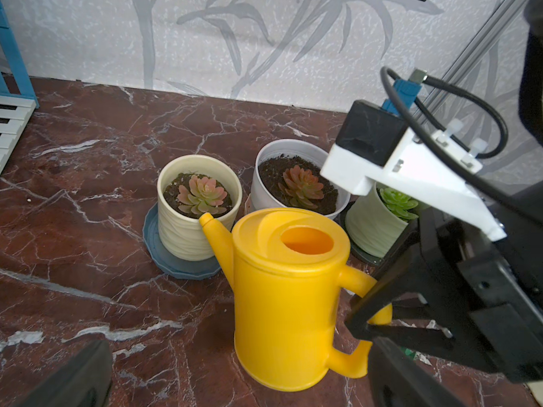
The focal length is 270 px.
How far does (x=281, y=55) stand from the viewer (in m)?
0.634

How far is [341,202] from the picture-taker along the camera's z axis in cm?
37.3

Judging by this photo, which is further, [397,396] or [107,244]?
[107,244]

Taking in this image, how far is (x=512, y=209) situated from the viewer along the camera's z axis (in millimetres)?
143

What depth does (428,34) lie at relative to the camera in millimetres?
723

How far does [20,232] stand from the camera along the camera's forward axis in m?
0.302

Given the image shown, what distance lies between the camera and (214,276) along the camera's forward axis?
360 millimetres

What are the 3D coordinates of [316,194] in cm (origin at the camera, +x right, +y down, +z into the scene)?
(5.8, -1.2, 37.0)

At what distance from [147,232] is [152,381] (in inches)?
6.41

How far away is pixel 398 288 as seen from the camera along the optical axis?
0.169 metres

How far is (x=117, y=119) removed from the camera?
472 mm

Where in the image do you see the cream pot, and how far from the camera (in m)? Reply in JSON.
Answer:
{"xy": [200, 220], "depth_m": 0.278}

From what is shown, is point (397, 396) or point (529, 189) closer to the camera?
point (397, 396)

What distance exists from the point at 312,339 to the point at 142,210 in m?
0.295

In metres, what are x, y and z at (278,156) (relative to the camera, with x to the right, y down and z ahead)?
(0.007, -0.066, 0.404)

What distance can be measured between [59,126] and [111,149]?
0.098 metres

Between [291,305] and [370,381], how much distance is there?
0.325 ft

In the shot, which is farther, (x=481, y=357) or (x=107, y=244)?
(x=107, y=244)

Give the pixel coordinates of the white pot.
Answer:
(269, 189)
